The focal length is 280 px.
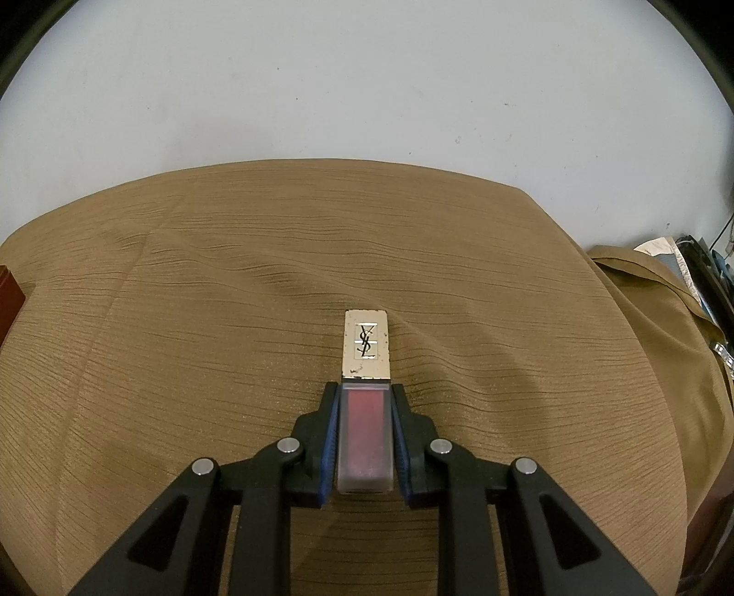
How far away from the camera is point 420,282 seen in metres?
0.208

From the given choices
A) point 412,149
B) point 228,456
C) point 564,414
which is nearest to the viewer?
point 228,456

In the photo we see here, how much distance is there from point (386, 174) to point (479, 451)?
322mm

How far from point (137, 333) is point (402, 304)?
0.637 feet

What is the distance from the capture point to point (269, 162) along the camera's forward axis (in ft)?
1.137

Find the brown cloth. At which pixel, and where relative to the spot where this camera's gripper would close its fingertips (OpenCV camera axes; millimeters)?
(183,321), offset (-128, -27, 34)

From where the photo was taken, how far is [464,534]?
0.044 metres

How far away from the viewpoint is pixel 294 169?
1.082 feet

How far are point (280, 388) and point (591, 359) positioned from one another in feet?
0.729

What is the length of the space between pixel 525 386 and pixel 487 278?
9.8 centimetres

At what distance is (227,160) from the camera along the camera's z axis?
34.0cm

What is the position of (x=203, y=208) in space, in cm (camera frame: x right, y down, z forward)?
(-18.5, -11.0, 26.4)

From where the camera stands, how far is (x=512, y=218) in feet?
0.956

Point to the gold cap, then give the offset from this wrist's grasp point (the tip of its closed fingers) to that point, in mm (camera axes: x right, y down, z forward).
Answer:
[367, 344], offset (-2, -20, -5)

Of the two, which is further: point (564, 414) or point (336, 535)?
point (564, 414)

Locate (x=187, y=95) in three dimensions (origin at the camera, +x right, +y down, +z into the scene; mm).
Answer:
(-257, -300, 252)

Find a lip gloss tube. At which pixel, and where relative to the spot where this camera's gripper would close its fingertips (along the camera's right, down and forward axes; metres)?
(365, 440), offset (-0.002, 0.013, -0.033)

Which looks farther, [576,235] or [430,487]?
[576,235]

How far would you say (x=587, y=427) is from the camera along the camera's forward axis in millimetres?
129

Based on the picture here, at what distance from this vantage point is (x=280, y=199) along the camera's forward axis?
278 millimetres
